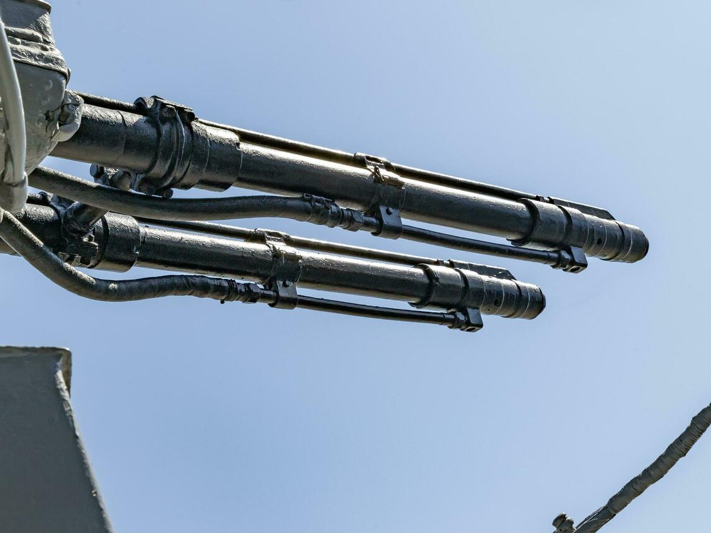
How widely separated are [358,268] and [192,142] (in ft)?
6.40

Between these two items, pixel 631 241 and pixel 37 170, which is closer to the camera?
pixel 37 170

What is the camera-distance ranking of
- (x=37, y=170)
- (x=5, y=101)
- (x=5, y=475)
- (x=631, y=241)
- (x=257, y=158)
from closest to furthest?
(x=5, y=475), (x=5, y=101), (x=37, y=170), (x=257, y=158), (x=631, y=241)

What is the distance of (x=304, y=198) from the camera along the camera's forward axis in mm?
6619

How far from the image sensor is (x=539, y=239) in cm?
796

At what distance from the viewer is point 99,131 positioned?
223 inches

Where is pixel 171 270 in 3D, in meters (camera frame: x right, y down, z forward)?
(-1.06, 0.02, 6.80)

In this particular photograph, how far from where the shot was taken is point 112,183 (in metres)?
6.01

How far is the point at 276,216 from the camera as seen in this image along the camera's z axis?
6405 mm

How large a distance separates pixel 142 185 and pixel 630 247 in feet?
12.8

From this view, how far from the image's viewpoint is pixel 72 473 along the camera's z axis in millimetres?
2674

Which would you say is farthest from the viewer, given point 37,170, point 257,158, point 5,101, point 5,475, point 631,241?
point 631,241

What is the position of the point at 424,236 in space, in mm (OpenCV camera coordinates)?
(424, -183, 7290)

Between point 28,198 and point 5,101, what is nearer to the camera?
point 5,101

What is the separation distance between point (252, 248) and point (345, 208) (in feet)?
2.03

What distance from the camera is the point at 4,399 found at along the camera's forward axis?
8.85 feet

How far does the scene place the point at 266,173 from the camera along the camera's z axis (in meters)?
6.47

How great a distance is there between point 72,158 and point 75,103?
76 centimetres

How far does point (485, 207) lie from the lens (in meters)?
7.60

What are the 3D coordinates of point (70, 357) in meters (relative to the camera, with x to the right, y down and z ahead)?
(-0.69, 0.22, 2.85)

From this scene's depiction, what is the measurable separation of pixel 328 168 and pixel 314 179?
165mm

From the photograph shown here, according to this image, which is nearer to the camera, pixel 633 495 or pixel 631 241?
pixel 633 495

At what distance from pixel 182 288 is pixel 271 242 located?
0.87 m
